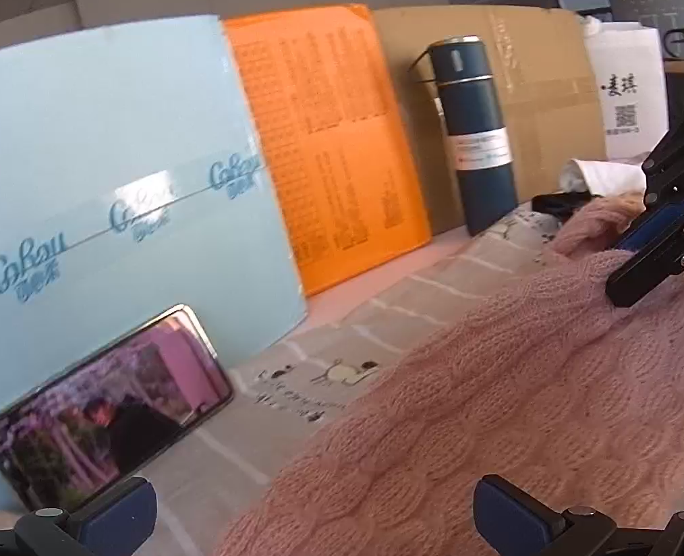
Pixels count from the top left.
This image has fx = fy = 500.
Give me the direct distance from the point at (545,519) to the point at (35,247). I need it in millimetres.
about 288 millimetres

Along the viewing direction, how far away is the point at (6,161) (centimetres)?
about 24.4 centimetres

